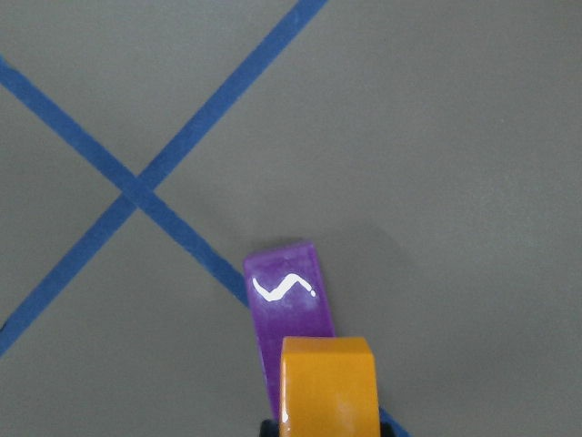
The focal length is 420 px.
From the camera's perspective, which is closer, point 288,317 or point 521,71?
point 288,317

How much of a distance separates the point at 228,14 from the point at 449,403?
21.2 centimetres

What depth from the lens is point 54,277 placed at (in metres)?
0.199

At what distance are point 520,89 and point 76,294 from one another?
23.0cm

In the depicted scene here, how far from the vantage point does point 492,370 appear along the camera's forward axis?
0.202 meters

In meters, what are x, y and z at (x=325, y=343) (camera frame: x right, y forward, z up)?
(0.012, 0.149, -0.045)

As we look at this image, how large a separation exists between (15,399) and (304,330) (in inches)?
5.79

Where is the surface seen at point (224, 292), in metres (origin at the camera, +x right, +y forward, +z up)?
(-0.032, 0.200, -0.036)

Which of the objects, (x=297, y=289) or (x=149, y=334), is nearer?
(x=297, y=289)

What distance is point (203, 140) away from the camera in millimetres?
196

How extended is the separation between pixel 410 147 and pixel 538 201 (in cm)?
6.6

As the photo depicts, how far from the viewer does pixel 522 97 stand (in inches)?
7.73

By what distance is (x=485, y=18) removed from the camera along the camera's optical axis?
195 mm

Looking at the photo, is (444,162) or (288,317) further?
(444,162)

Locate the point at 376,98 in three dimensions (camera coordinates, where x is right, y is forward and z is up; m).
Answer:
(0.039, 0.196, 0.055)

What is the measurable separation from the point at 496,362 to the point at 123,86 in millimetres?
220

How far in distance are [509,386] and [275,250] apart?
133 mm

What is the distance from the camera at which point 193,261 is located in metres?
0.199

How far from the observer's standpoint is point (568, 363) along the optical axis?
202 mm

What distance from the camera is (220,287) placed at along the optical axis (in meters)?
0.199

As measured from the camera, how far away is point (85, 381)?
0.201 meters
